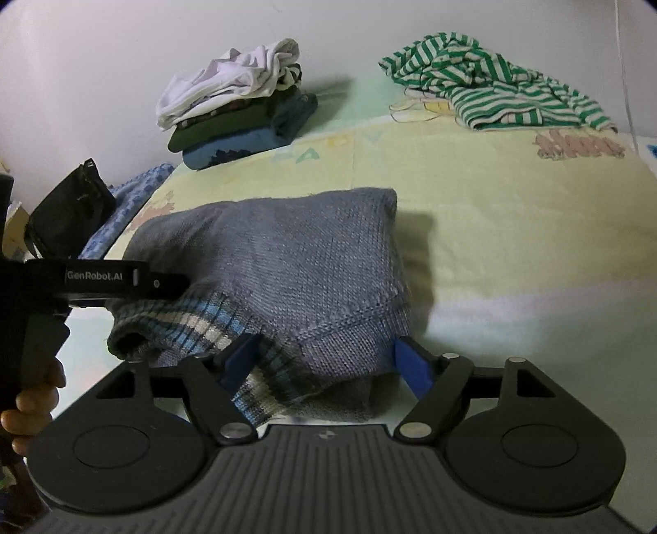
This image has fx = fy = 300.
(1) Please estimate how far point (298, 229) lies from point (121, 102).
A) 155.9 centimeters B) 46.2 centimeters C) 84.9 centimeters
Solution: C
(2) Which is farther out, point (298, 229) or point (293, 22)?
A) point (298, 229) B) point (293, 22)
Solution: B
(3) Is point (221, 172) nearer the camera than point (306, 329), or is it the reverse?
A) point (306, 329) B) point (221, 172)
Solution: A
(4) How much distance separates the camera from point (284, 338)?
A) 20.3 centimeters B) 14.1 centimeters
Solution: B
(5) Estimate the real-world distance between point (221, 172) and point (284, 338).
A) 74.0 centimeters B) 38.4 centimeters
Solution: B
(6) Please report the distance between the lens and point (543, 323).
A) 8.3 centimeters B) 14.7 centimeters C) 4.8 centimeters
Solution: B
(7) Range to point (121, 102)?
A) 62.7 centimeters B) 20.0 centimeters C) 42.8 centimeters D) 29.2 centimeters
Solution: A
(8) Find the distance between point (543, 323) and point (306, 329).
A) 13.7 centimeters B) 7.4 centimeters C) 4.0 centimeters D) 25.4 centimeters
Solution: A
